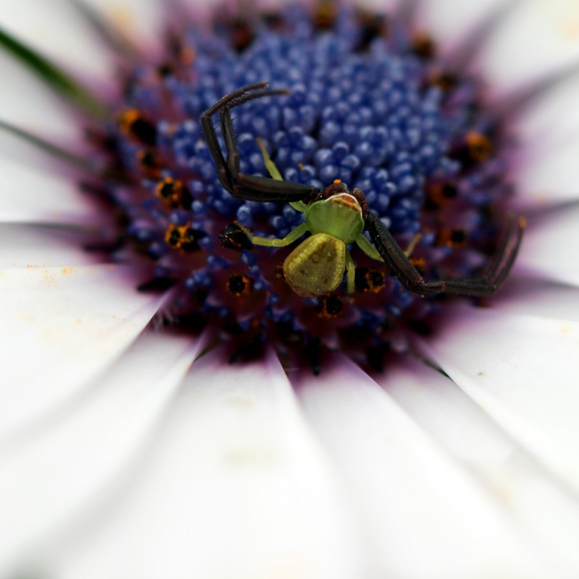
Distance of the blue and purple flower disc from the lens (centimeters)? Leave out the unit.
5.2
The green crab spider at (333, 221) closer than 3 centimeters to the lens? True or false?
False
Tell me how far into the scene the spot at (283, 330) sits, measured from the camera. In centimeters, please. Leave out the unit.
4.9
